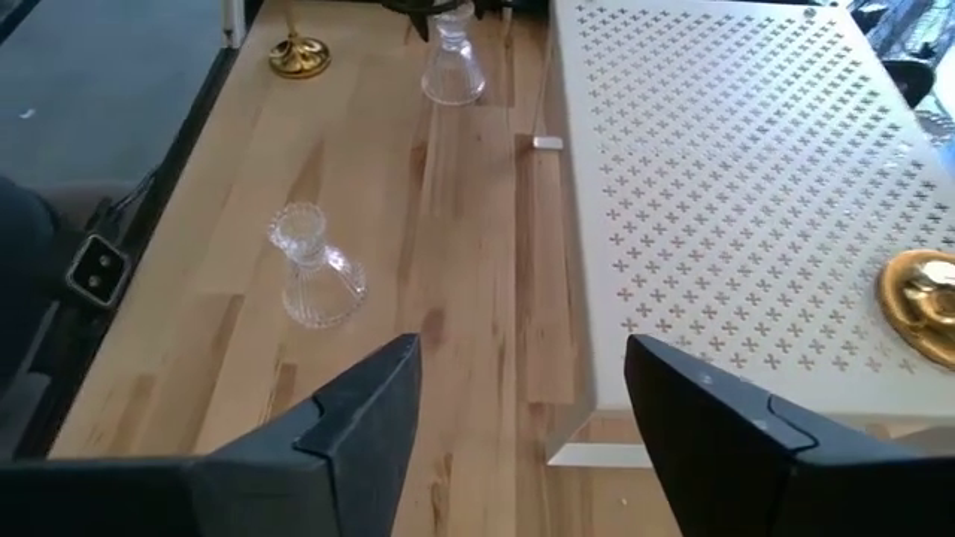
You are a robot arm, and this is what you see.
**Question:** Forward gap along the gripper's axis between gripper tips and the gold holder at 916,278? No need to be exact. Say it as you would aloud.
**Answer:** Thirteen centimetres.

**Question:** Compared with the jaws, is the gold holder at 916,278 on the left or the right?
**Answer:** Right.

